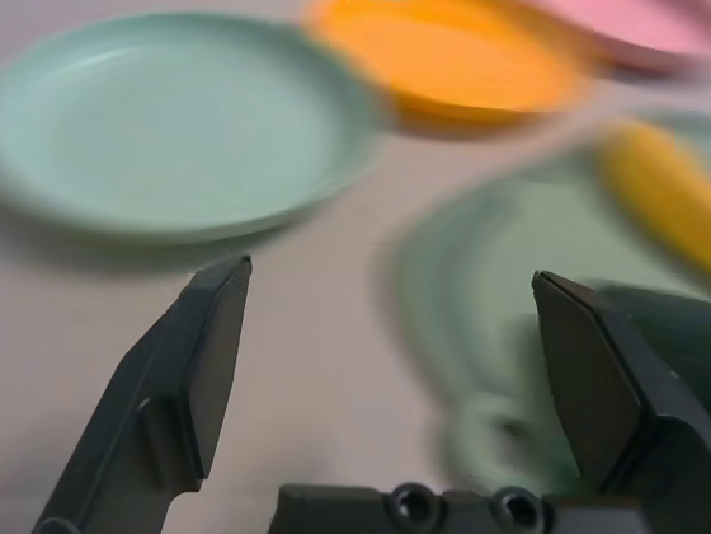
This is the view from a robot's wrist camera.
Need depth of the spot at pixel [202, 3] from the camera. Round it. Write numbers in words.
thirty-seven centimetres

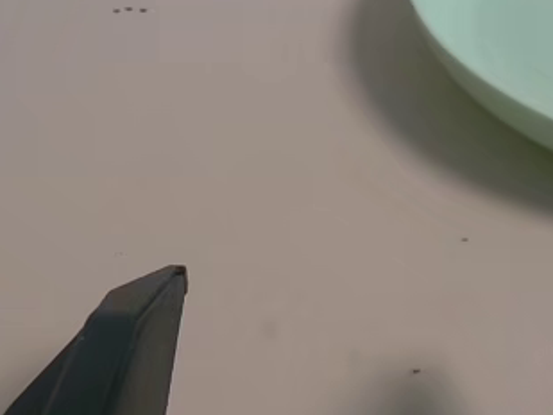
Need depth of the spot at pixel [317, 29] from the camera. Round it. Write numbers in words.
twenty-six centimetres

